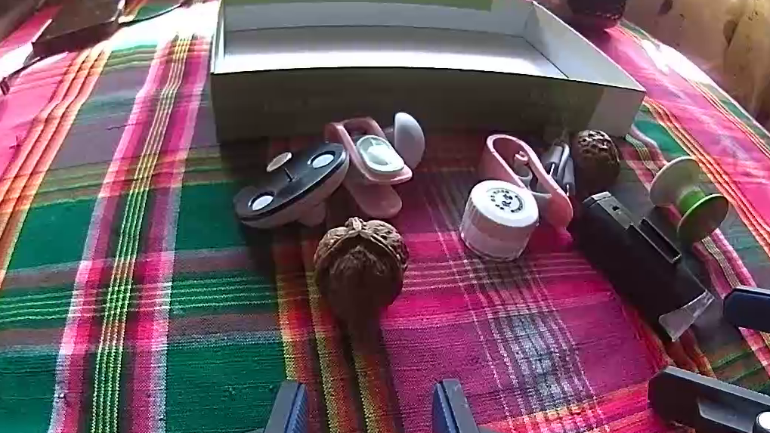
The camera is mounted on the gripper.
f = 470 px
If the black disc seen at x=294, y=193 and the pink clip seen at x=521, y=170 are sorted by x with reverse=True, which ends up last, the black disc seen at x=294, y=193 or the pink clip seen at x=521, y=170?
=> the black disc
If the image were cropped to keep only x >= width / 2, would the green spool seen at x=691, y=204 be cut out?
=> no
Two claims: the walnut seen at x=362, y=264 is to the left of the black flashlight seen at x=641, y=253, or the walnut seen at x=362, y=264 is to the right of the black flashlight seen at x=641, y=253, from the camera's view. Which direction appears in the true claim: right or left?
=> left
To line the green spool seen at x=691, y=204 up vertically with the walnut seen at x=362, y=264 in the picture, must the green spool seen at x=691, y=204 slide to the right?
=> no
